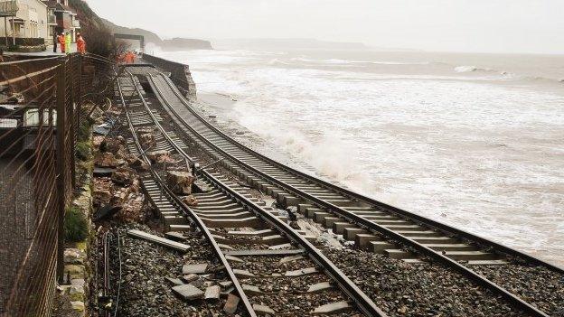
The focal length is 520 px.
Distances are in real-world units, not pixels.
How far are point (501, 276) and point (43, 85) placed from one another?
7.26m

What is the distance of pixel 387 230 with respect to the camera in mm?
9766

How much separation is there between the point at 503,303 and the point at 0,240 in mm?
6728

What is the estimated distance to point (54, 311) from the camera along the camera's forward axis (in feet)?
16.4

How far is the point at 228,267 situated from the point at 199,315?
4.03ft

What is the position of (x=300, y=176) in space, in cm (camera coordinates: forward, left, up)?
(1473, -53, -52)

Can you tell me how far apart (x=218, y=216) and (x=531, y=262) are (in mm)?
5886

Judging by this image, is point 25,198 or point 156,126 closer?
point 25,198

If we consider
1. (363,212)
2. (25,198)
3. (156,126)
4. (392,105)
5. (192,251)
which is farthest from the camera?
(392,105)

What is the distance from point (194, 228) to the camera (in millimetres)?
9562

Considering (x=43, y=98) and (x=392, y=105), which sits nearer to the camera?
(x=43, y=98)

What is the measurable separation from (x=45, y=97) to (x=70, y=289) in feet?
6.68

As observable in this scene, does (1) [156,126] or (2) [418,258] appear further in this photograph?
(1) [156,126]

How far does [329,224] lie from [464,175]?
34.1ft

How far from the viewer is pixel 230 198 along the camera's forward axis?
12.0 m

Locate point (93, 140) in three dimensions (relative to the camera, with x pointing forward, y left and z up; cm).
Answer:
(1429, 522, 50)

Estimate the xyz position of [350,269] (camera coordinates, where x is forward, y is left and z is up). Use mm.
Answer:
(8164, -1080, -1760)

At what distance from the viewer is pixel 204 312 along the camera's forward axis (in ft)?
21.3

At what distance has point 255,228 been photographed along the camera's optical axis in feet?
33.4

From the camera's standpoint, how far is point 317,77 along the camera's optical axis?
76.3 meters

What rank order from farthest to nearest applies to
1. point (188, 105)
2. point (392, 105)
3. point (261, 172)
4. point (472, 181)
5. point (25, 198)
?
point (392, 105) → point (188, 105) → point (472, 181) → point (261, 172) → point (25, 198)

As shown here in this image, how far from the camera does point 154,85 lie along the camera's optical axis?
34.3 m

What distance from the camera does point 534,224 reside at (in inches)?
548
